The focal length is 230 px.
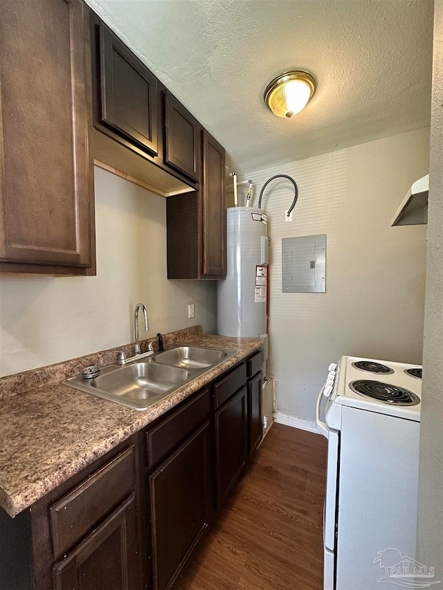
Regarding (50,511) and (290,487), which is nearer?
(50,511)

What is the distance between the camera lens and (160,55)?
111cm

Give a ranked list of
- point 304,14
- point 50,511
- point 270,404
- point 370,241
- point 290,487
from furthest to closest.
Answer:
point 270,404
point 370,241
point 290,487
point 304,14
point 50,511

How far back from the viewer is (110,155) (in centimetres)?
120

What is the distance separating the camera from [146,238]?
5.29 feet

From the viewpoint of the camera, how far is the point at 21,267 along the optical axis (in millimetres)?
731

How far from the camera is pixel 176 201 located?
1.73 metres

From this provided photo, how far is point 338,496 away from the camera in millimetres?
942

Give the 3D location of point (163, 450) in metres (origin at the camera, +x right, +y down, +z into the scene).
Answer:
(-0.23, 0.61, 0.89)

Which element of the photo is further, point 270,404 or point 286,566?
point 270,404

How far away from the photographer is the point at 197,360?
5.43 feet

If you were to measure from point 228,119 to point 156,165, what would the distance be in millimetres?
707

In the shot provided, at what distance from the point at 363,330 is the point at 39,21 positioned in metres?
2.47

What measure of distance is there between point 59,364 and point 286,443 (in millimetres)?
1919

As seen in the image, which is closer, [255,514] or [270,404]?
[255,514]

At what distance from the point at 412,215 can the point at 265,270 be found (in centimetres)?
110

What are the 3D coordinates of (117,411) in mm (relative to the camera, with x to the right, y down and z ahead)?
(-380, 427, 825)

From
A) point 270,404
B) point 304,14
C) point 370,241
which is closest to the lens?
point 304,14

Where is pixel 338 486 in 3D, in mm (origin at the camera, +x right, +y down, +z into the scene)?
(488, 797, 940)

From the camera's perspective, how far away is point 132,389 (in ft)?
4.18

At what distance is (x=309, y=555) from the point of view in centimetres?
117

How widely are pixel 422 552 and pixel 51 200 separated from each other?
1644 mm

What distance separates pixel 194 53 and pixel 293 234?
150cm
